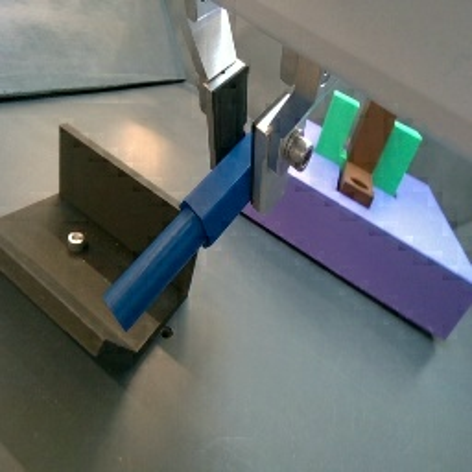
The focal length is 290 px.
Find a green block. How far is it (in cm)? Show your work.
Position in the image: (340, 118)
Edge pixels: (323, 123), (349, 131)
Apparent size = √((349 − 323)² + (131 − 123)²) = 27 px
True size ≈ 3.1 cm
Distance = focal length × true size / apparent size = 290 × 3.1 / 27 = 33.3 cm
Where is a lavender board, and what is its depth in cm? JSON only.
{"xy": [402, 251], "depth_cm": 25.4}
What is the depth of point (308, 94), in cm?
10.3
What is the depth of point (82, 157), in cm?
20.2
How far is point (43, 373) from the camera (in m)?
0.140
